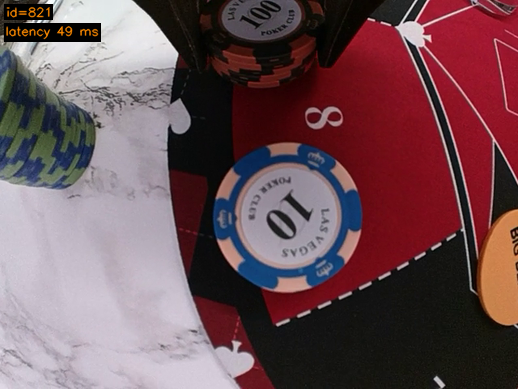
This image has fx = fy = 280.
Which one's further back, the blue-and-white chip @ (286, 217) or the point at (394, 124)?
the point at (394, 124)

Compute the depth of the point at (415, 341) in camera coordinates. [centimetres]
8.3 cm

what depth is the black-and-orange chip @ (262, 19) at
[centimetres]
7.5 cm

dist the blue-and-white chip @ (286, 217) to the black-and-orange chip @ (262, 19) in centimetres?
6.1 cm

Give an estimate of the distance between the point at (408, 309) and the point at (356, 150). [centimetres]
6.0 cm

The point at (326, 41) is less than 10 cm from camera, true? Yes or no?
yes

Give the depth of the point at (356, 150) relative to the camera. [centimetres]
9.4 cm

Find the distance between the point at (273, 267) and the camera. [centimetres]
7.1 cm

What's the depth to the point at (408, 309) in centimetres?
8.5 cm

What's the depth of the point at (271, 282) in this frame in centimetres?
7.0 cm

